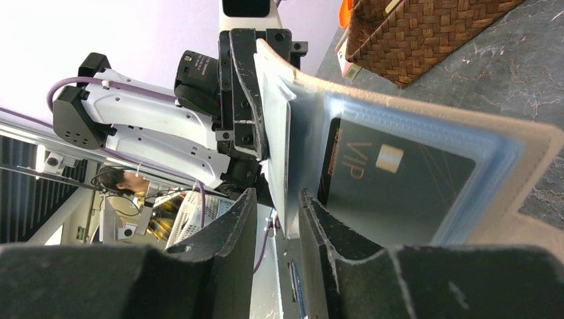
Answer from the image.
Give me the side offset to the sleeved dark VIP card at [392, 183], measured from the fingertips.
Looks like 46 mm right.
